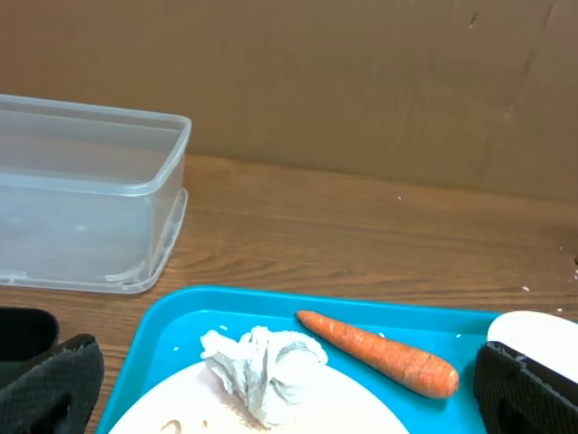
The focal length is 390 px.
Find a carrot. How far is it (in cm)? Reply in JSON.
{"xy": [416, 368], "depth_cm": 27.5}
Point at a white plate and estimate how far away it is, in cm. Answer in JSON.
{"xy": [188, 399], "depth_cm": 24.7}
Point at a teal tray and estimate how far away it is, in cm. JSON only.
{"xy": [199, 309], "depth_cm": 32.2}
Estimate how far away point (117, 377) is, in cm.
26.4
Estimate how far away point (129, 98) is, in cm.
56.7
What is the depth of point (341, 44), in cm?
53.0
